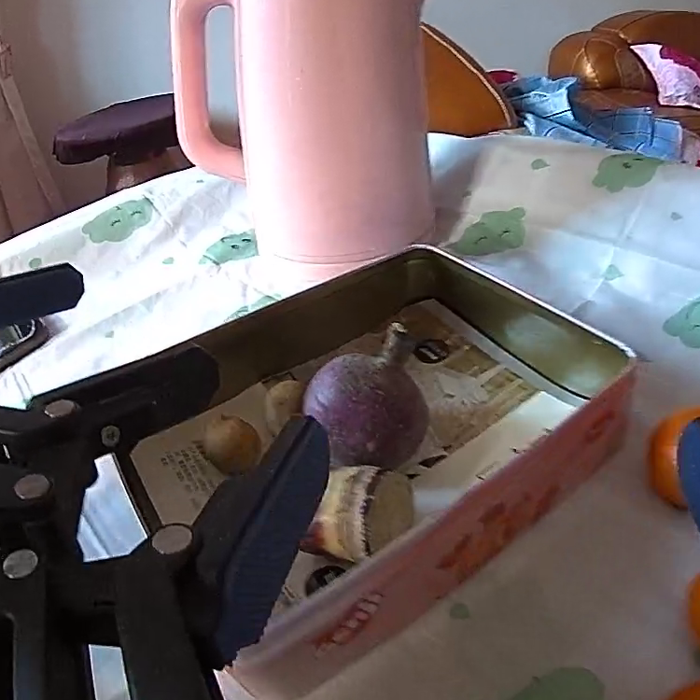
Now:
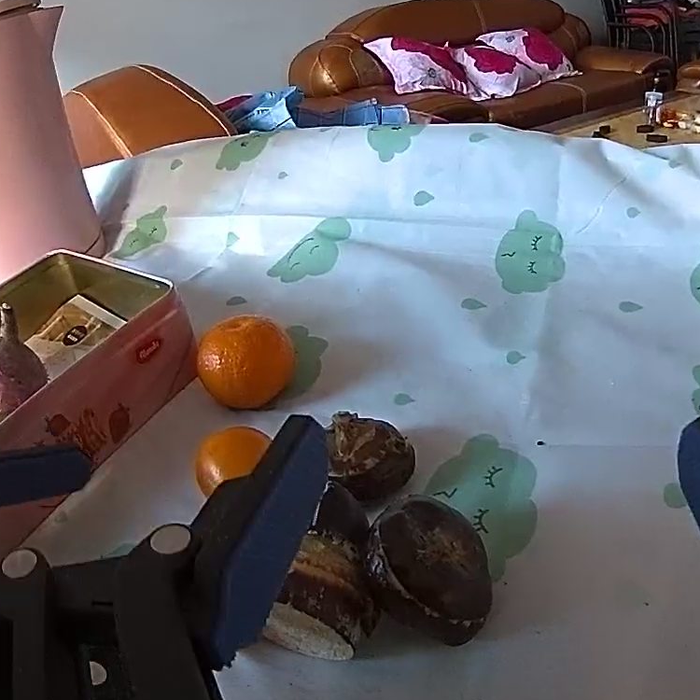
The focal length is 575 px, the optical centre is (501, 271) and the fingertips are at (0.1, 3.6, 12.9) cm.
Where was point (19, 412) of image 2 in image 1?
[459, 502]
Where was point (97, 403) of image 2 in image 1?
[536, 486]
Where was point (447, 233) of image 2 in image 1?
out of view
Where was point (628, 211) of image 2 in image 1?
out of view
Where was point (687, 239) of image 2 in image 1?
out of view
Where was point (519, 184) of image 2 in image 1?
out of view
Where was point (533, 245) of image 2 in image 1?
out of view
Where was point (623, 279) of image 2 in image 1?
out of view
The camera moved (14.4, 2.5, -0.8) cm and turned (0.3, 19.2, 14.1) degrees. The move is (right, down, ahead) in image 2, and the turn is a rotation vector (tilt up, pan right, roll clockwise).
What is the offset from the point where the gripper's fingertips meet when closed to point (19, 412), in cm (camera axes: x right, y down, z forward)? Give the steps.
Same point in image 1: (459, 502)
Lens distortion: too large to triangulate
Depth ≈ 16.4 cm
Right of the camera ≈ -19.3 cm
Down from the camera ≈ 5.6 cm
From the fingertips = (right, down, depth) − fingertips = (-19.3, 5.6, 16.4) − (0.1, 3.6, 12.9) = (-19.4, 2.0, 3.5) cm
Would closing now pinch that exact spot? no
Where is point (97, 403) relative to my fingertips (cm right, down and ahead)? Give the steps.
Same point in image 1: (536, 486)
Lens distortion: too large to triangulate
Depth ≈ 20.3 cm
Right of the camera ≈ -17.9 cm
Down from the camera ≈ 5.8 cm
From the fingertips = (right, down, depth) − fingertips = (-17.9, 5.8, 20.3) − (0.1, 3.6, 12.9) = (-18.0, 2.2, 7.4) cm
Would closing now pinch that exact spot? no
